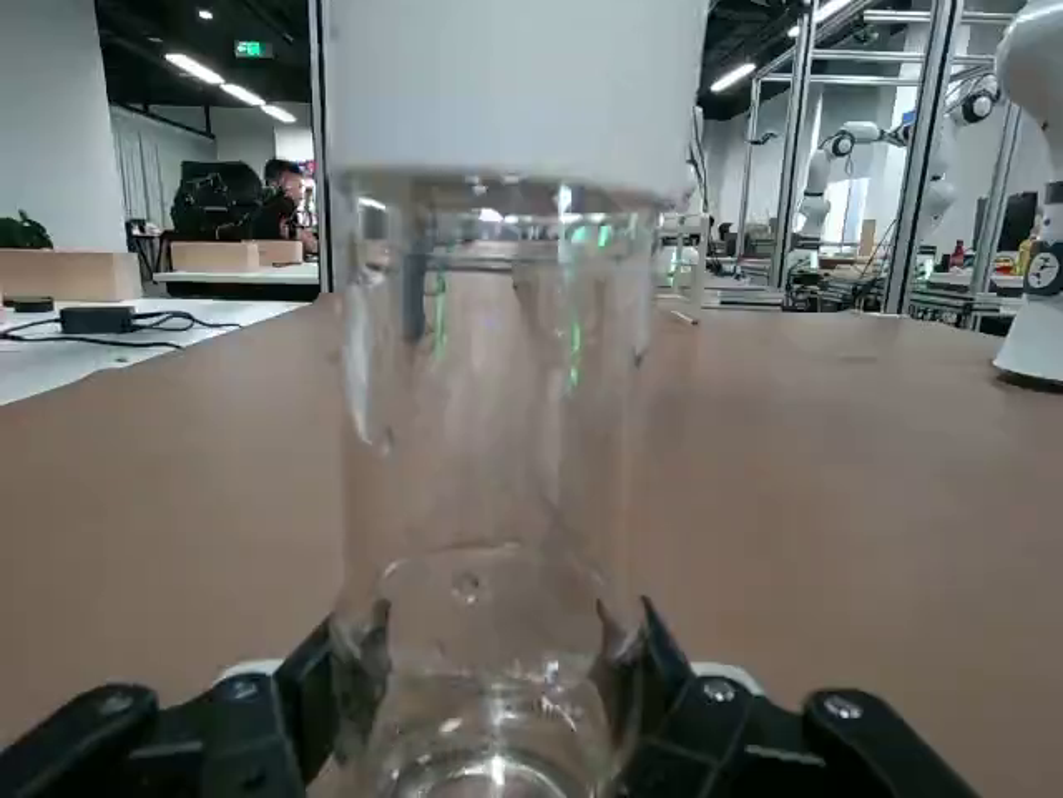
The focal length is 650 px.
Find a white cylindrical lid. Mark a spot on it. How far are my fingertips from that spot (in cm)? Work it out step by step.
Where the fingertips would meet: at (500, 617), depth ~ 15.6 cm
White cylindrical lid: at (567, 90), depth ~ 7.7 cm
Ahead = object depth - fingertip depth = 7.7 - 15.6 = -7.9 cm
Right of the fingertips ~ 1.2 cm
Down from the fingertips ~ -8.9 cm
Total distance = sqrt(ahead**2 + right**2 + down**2) = sqrt((-7.9)**2 + 1.2**2 + (-8.9)**2) = 12.0 cm
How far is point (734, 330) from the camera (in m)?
1.048
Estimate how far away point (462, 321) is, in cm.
8.9
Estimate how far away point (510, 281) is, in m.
0.087
